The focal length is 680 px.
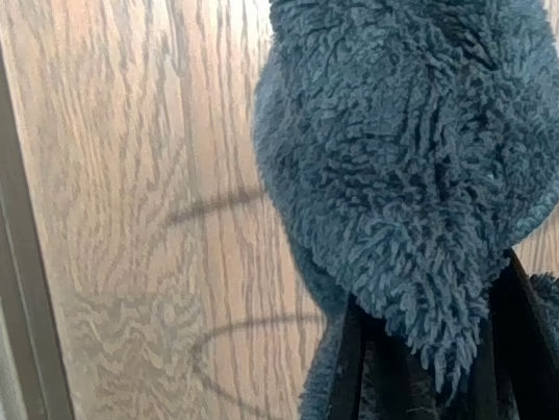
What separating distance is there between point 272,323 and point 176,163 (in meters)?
0.139

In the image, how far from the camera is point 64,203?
51.5cm

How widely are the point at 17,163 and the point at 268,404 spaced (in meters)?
0.257

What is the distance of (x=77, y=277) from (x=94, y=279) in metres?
0.012

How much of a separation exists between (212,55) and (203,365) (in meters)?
0.237

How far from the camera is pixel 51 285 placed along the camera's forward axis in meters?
0.539

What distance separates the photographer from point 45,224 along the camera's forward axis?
1.714 ft

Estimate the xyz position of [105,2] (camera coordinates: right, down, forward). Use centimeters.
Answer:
(-10.8, -12.9, 46.6)

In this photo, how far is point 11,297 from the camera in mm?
494

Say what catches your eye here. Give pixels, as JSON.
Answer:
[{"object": "cloth", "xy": [417, 122]}]

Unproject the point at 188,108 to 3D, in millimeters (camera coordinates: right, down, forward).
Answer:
(-60, -66, 481)

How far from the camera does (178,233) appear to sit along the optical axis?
513 mm

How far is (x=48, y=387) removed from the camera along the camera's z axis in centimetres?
53.6

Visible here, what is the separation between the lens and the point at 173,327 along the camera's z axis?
1.766 feet

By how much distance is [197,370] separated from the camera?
1.799 feet
